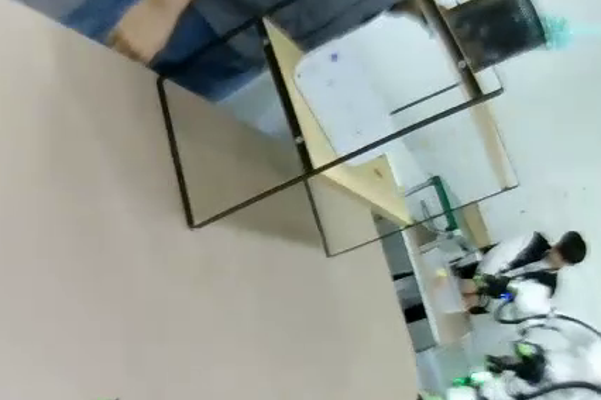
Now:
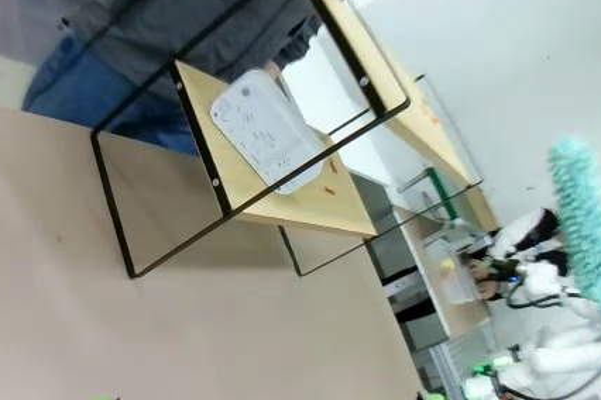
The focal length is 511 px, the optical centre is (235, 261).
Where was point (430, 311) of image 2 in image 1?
[422, 317]
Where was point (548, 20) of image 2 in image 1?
[563, 50]
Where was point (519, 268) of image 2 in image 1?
[511, 285]
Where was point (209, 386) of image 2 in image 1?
[253, 351]
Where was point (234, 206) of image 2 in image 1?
[316, 165]
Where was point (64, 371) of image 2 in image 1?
[125, 313]
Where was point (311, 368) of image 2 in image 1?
[335, 348]
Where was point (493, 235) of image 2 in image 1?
[484, 252]
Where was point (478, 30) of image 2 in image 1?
hidden
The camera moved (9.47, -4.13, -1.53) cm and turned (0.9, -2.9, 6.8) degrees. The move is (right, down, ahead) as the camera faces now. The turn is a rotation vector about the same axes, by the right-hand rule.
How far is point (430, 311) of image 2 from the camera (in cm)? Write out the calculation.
Same point in image 1: (422, 317)
Lens distortion: too large to triangulate
Depth ≈ 218.9 cm
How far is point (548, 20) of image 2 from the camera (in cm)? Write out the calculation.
Same point in image 1: (563, 50)
Lens distortion: too large to triangulate
Depth ≈ 247.9 cm
